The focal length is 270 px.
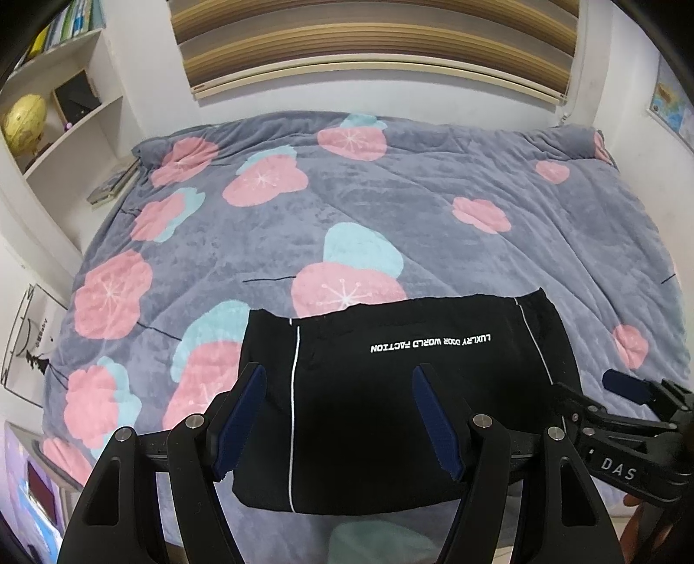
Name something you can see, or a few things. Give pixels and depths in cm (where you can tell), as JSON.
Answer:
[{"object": "yellow globe", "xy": [24, 121]}, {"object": "black garment", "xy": [390, 403], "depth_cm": 30.3}, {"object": "grey blanket", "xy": [390, 208], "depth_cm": 58.2}]

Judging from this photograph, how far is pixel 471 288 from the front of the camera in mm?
468

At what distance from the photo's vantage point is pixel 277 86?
671 mm

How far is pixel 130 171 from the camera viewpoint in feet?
2.368

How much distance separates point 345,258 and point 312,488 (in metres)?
0.399

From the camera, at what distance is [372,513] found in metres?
0.239

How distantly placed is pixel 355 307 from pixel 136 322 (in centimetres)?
48.5

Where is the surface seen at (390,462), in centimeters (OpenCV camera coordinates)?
(5.5, 19.6, 26.7)

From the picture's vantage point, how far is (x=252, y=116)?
75.9 centimetres

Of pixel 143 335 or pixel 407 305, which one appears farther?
pixel 143 335

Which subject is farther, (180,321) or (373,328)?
(180,321)

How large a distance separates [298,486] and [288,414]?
0.094 meters

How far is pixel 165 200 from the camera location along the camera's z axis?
669 mm

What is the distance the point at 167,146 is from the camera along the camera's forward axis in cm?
74.7

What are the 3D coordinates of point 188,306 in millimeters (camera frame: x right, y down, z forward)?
(-310, 23, 473)

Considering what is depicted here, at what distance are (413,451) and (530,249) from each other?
51.1cm

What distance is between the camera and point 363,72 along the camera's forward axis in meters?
0.635
